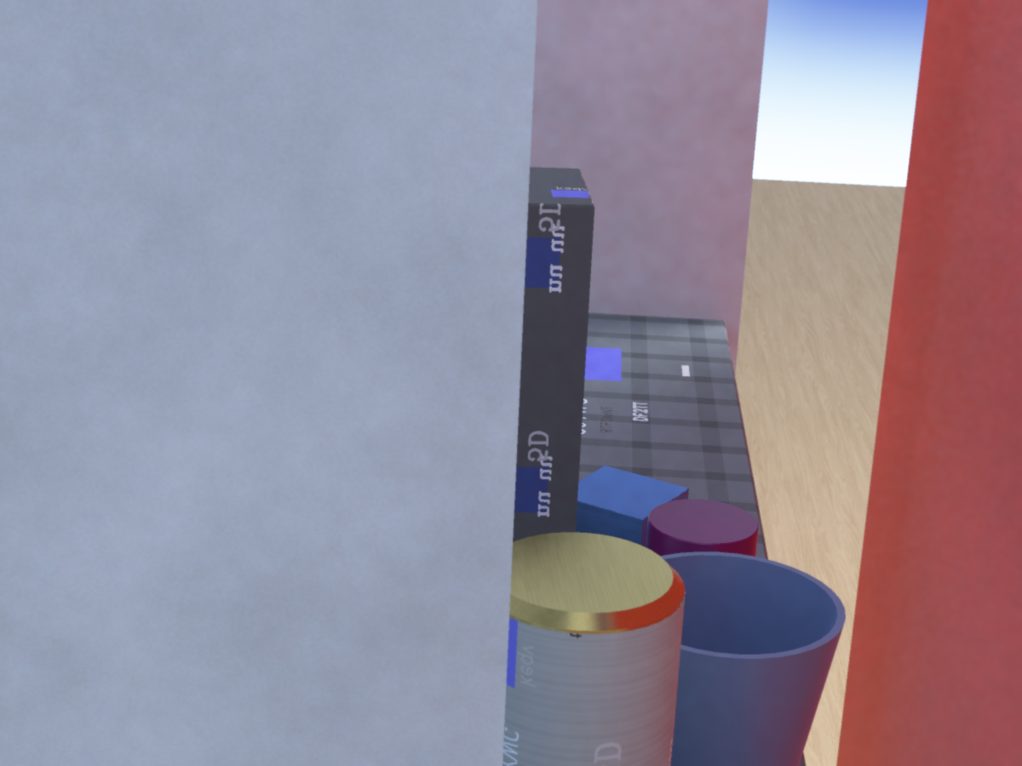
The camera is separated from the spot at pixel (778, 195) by 491 cm.
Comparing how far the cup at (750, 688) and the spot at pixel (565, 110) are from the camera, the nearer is the cup at (750, 688).
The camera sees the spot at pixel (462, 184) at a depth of 41 cm.
